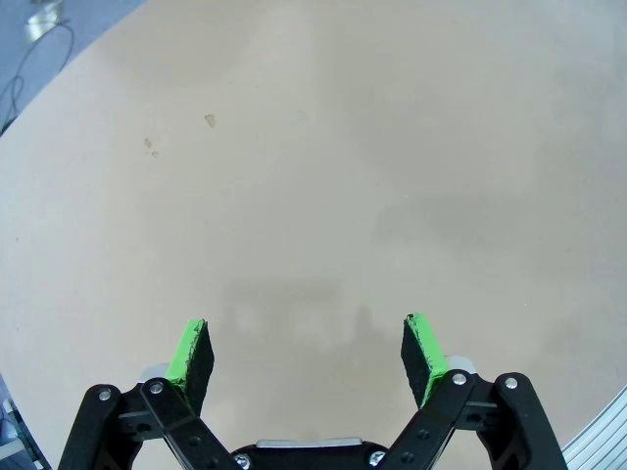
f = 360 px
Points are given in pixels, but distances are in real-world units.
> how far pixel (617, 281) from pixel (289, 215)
roughly 28.6 cm
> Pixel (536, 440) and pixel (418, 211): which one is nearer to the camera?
pixel (536, 440)
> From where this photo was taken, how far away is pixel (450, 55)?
roughly 25.3 cm
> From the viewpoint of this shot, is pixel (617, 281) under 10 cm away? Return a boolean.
false
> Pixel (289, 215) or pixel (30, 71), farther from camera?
pixel (30, 71)
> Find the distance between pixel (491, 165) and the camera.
roughly 24.3 cm
